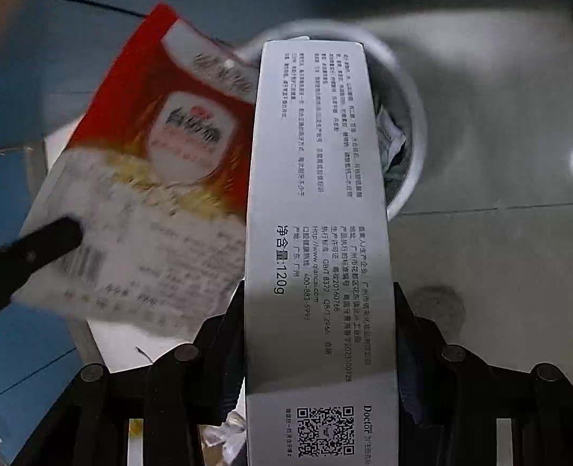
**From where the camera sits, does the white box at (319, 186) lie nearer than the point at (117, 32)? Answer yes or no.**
Yes

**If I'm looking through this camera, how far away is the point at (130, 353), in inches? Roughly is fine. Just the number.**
43

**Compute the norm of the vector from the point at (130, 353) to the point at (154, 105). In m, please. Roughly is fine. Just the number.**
1.20

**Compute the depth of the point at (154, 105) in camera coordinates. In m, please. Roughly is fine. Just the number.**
0.16

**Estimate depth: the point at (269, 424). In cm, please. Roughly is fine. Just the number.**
8

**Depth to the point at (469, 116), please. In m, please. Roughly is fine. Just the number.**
0.47

